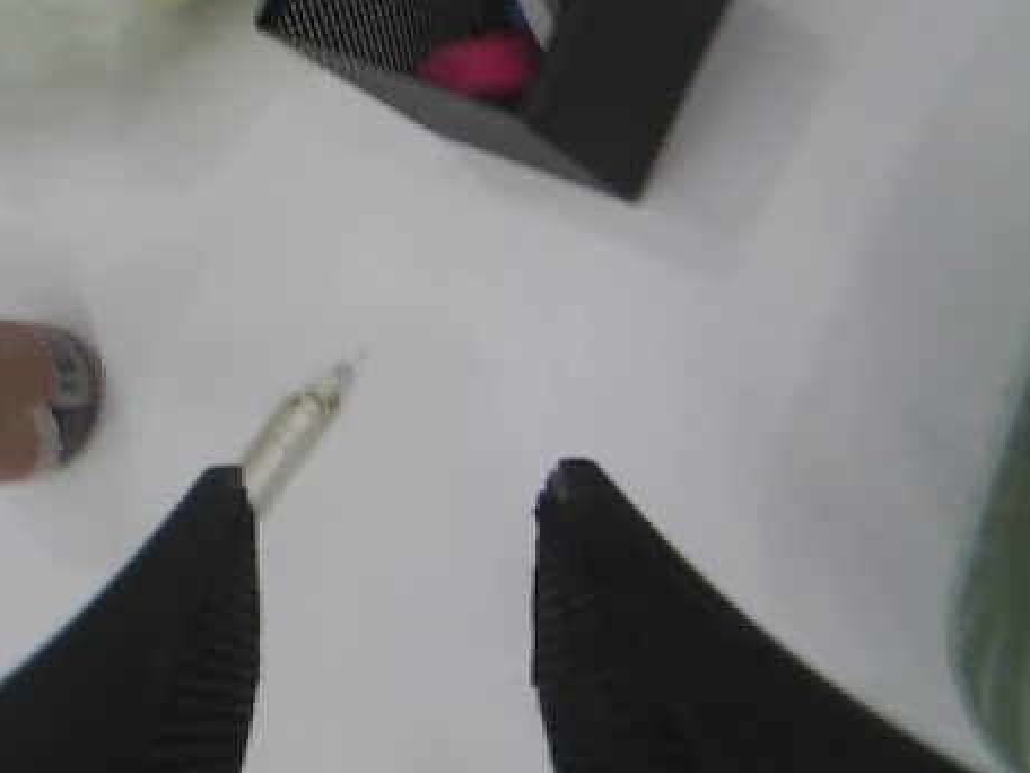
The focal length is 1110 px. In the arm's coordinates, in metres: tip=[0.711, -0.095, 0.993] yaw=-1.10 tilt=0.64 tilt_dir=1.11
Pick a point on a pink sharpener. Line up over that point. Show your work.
Pink sharpener: pixel (482, 62)
Spot straight below the gripper: (671, 402)
Offset right in the image ≈ -0.043 m
Offset up in the image ≈ 0.092 m
Image right, in the arm's axes = (cos(yaw), sin(yaw)) = (cos(-1.10), sin(-1.10)) = (0.454, -0.891)
Image up, in the arm's axes = (-sin(yaw), cos(yaw)) = (0.891, 0.454)
Move = offset right · image right + offset up · image up = -0.043 · (0.454, -0.891) + 0.092 · (0.891, 0.454) = (0.062, 0.080) m
Goal = tip + move = (0.711, -0.095) + (0.062, 0.080) = (0.773, -0.015) m
Distance to move = √(0.062² + 0.080²) = 0.101 m
Lined up already (within 0.02 m)? 0.101 ≥ 0.02, so no
